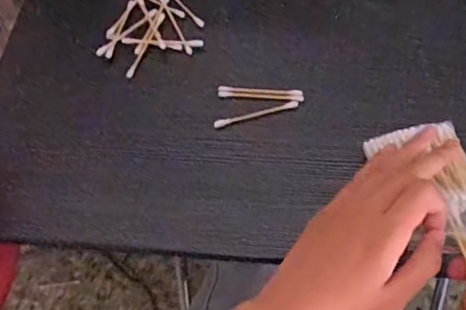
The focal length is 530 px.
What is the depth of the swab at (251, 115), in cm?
43.0
